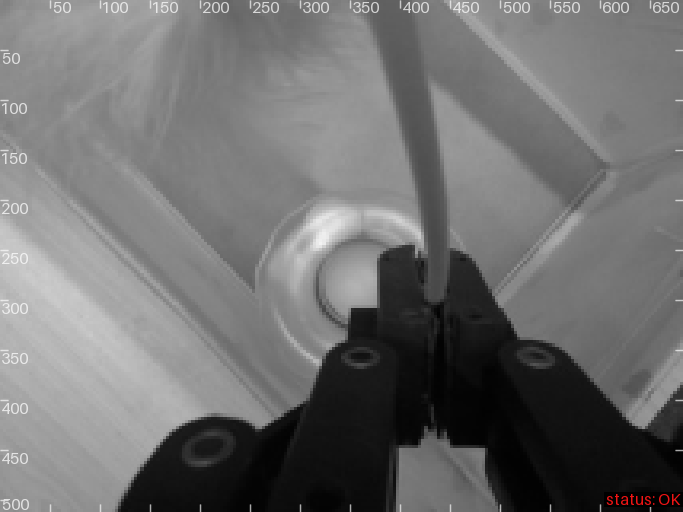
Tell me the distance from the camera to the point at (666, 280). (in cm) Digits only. 18.6
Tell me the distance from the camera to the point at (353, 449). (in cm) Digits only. 5.5
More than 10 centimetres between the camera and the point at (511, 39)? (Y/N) Y
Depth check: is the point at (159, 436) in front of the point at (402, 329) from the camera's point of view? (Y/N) N
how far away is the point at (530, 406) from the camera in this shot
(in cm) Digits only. 5.9
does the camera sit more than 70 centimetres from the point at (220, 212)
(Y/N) N
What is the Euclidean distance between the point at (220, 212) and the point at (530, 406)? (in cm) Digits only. 31.6
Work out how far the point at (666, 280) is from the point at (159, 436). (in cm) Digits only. 33.0
